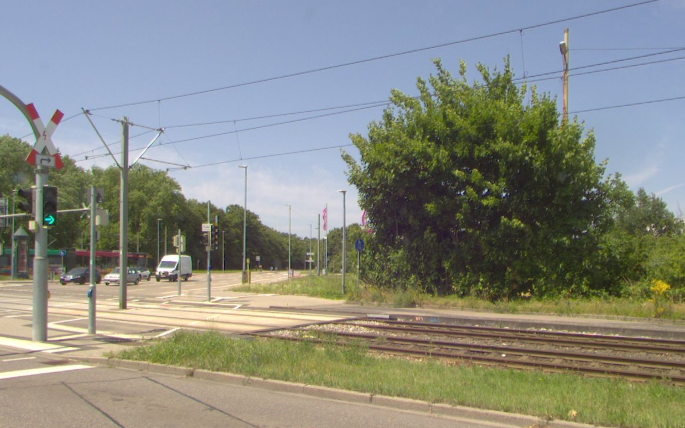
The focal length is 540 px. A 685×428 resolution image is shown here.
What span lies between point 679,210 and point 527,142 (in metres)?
57.3

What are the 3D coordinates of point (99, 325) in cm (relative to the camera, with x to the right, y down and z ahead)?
(-667, 297, 1498)

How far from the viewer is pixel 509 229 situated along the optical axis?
2250 cm

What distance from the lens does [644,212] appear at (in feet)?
217

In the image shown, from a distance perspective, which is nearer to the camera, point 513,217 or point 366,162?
point 513,217

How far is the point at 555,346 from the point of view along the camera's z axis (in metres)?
12.5

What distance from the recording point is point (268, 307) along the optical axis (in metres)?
21.9

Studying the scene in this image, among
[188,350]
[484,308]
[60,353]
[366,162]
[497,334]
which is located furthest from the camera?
[366,162]

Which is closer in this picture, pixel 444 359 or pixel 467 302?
pixel 444 359

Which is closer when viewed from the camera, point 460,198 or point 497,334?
point 497,334

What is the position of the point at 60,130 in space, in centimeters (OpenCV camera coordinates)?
(-710, -201, 1416)

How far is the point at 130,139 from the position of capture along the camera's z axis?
72.1 ft

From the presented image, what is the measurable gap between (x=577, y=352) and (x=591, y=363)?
4.29 ft

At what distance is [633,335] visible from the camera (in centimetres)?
1385

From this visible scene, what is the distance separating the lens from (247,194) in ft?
132

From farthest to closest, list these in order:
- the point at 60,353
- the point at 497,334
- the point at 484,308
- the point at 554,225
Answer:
1. the point at 554,225
2. the point at 484,308
3. the point at 497,334
4. the point at 60,353

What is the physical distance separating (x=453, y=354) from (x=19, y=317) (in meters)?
13.5

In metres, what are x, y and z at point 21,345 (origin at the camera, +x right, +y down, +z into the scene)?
(-6.25, 2.48, 10.64)

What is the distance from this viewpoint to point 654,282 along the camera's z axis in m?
20.2

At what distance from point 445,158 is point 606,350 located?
39.6ft

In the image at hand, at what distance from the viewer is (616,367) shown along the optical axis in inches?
391

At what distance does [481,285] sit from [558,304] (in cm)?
349

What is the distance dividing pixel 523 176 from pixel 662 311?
7.07 meters
